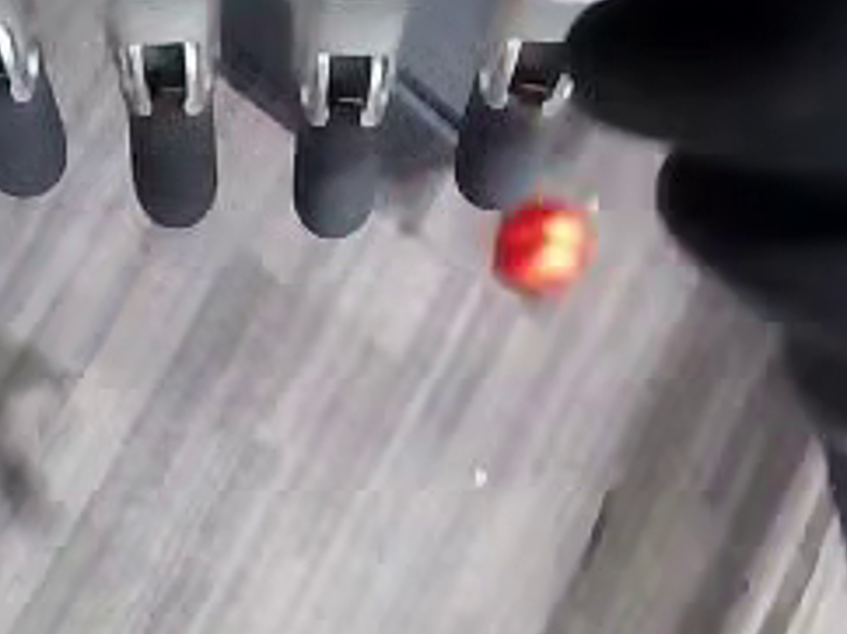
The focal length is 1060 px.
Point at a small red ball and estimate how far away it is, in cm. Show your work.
Position in the image: (547, 239)
Edge pixels: (495, 248), (593, 248)
Apparent size = 593 - 495 = 98 px
True size: about 6.7 cm
Distance from the camera = focal length * true size / apparent size = 1060 * 6.7 / 98 = 72.5 cm
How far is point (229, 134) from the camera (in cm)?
69.3
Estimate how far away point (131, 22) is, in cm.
14.0
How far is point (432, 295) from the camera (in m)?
0.76
